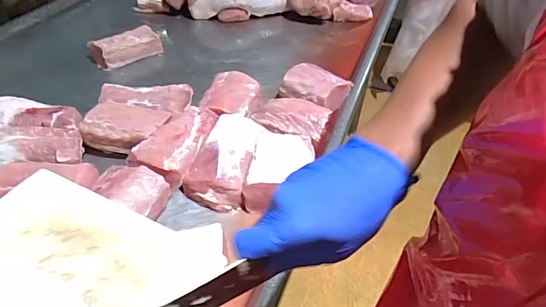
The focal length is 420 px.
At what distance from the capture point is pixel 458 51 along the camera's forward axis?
0.38 m

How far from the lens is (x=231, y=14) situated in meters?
1.46

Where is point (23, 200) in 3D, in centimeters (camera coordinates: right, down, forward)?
(-32.7, 6.1, 51.8)

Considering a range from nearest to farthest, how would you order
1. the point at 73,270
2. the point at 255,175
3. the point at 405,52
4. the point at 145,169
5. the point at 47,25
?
the point at 73,270 → the point at 145,169 → the point at 255,175 → the point at 47,25 → the point at 405,52

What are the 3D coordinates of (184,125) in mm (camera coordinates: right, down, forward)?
(-184, -57, 844)

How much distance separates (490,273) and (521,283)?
0.02 m

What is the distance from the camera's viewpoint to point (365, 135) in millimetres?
349

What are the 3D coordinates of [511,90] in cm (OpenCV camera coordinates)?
(11.5, -3.1, 21.7)

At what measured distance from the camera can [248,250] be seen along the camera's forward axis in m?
0.31

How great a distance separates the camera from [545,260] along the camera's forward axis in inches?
7.35

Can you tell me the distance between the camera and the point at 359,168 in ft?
1.07

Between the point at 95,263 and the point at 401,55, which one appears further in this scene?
the point at 401,55

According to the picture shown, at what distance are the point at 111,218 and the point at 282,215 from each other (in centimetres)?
29.2

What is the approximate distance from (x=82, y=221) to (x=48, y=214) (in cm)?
4.9

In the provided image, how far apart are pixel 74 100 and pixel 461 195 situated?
99.3 cm

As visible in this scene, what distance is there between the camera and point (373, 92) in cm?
288.7

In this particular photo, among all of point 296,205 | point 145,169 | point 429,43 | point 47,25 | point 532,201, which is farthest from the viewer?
point 47,25

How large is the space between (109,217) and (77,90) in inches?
25.94

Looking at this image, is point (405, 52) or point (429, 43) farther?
point (405, 52)

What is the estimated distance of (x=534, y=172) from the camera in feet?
0.67

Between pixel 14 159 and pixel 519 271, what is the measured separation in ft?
2.75

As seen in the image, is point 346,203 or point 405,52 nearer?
point 346,203

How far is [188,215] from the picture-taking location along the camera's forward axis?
75.5 centimetres
